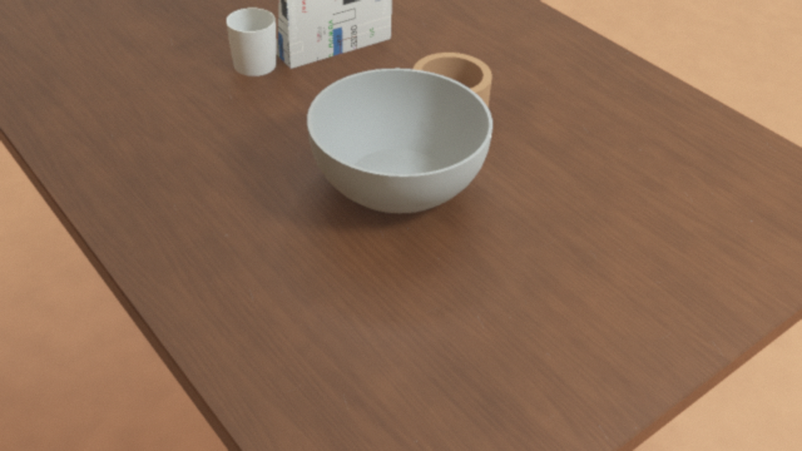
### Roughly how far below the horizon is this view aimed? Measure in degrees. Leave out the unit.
42

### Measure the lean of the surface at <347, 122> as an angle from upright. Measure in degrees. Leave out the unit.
29

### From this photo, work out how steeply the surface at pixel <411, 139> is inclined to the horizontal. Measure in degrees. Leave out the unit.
42

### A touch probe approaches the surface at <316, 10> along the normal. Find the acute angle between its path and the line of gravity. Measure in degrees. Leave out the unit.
90

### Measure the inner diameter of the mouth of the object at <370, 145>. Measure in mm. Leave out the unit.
188

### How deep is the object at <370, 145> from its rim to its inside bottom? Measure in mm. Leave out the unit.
82

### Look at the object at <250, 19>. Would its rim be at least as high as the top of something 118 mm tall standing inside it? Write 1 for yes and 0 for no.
0

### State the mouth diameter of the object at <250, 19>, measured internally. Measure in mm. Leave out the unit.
58

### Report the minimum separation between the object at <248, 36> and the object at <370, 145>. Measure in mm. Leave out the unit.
174

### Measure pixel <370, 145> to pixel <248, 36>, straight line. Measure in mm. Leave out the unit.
223

